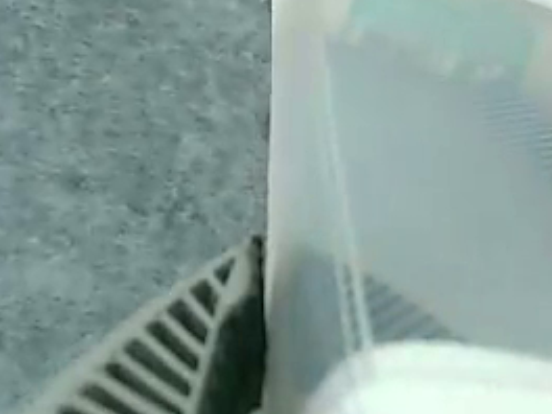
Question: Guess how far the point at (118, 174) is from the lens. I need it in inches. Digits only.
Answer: 10.6

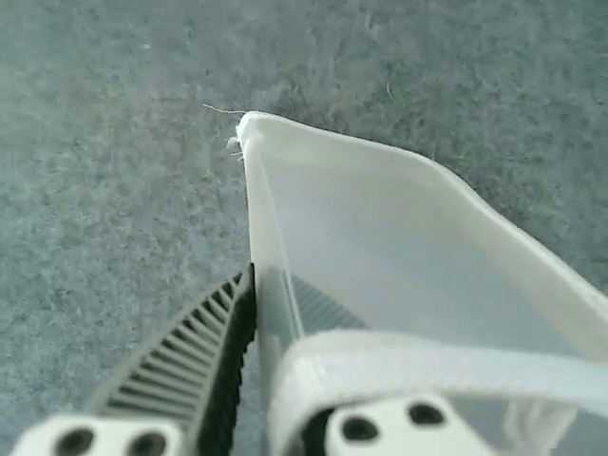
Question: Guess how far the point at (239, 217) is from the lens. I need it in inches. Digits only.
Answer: 12.0

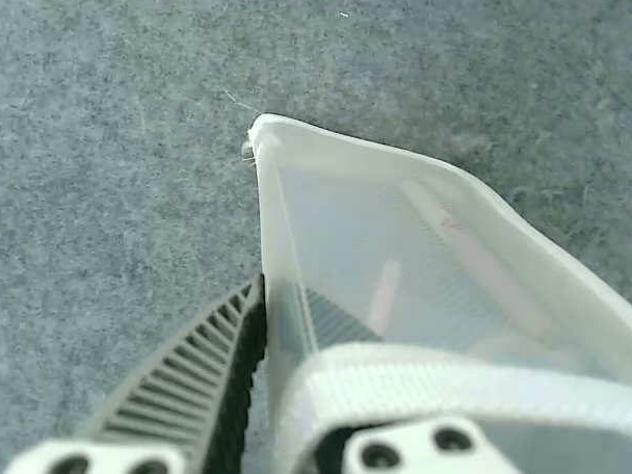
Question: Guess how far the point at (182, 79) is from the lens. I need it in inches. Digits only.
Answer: 10.7

